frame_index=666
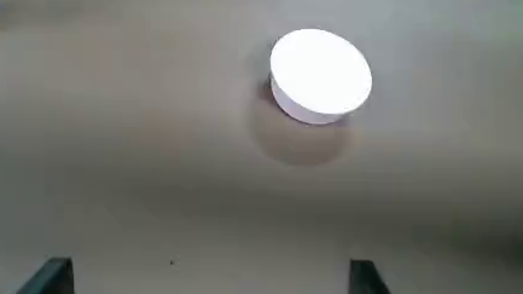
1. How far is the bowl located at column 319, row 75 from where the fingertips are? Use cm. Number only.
40.6
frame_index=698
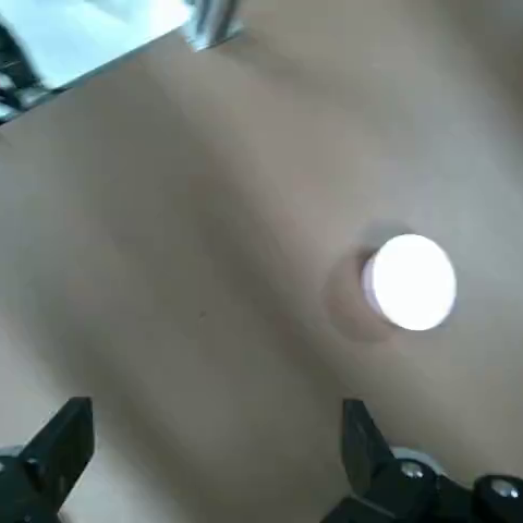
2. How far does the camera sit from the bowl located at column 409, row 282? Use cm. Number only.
52.4
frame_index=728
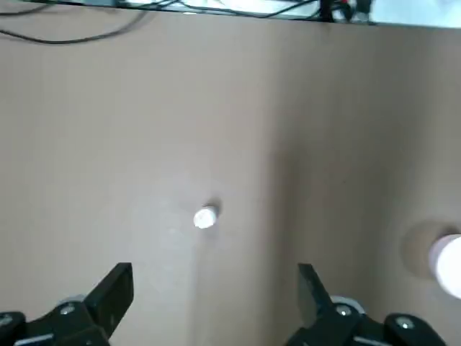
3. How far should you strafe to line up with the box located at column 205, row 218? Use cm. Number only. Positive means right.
-4.4
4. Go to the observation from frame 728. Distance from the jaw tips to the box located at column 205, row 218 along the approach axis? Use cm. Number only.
33.6
